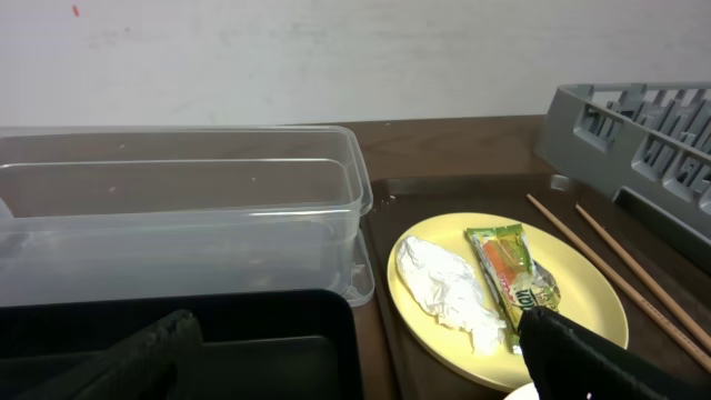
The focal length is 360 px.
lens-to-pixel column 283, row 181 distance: 35.0 cm
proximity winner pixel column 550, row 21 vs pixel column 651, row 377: pixel column 651, row 377
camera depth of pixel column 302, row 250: 25.9 cm
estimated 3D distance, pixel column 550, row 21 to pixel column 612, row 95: 15.7 cm
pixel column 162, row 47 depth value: 48.4 cm
